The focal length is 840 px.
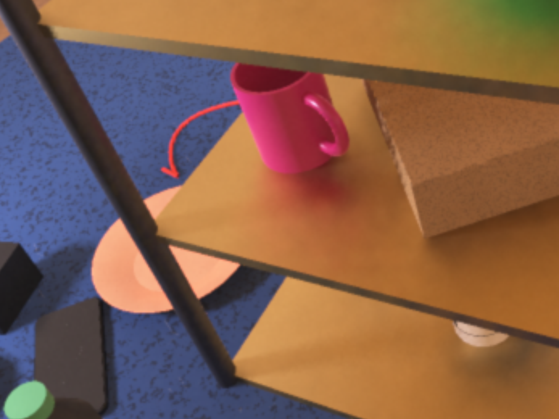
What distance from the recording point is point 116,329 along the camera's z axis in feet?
2.825

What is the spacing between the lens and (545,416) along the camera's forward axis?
2.130 ft

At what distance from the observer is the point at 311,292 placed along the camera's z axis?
2.648 ft

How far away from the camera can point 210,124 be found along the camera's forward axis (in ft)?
3.470

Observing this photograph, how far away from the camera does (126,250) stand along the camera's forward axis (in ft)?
3.034

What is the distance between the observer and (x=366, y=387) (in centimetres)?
71.7

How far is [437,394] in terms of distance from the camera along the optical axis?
2.270 ft

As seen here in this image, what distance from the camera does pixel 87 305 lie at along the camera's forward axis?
0.885 meters

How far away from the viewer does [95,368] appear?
0.823 meters
